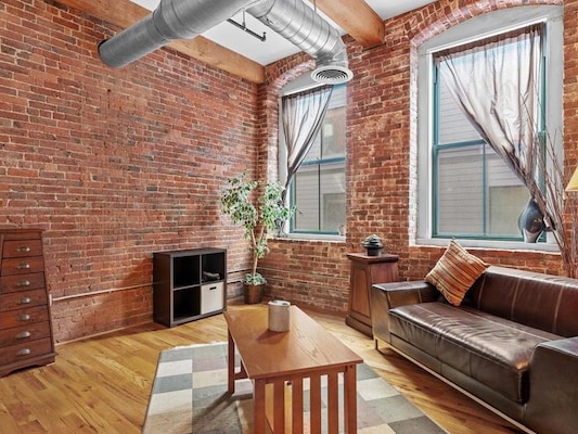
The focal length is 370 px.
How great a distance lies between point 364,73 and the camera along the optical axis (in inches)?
177

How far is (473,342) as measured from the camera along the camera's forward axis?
222cm

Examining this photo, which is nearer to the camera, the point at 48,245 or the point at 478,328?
the point at 478,328

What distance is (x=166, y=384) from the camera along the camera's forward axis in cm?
267

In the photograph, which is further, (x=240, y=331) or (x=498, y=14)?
(x=498, y=14)

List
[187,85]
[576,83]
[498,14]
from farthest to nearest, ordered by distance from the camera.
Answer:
[187,85], [498,14], [576,83]

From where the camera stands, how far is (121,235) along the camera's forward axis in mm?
4072

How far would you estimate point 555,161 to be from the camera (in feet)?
10.4

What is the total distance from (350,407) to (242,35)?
4.35m

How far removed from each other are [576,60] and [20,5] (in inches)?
192

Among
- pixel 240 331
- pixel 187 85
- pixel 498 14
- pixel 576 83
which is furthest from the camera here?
pixel 187 85

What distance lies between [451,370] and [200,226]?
345 centimetres

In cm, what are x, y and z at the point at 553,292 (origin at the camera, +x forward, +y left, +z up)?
(252, -185, -53)

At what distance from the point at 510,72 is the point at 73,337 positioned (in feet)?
16.6

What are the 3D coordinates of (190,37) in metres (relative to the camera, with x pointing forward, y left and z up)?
(3.31, 0.87, 1.58)

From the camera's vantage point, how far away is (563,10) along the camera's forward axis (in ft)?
10.7

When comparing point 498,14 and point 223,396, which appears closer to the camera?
point 223,396

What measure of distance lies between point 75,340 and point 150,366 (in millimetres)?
1162

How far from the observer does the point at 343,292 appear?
4661mm

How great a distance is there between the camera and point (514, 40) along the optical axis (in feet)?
11.9

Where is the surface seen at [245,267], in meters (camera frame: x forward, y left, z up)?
(5.51, 0.64, -0.75)

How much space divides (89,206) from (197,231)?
4.44 feet

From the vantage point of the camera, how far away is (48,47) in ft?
11.5
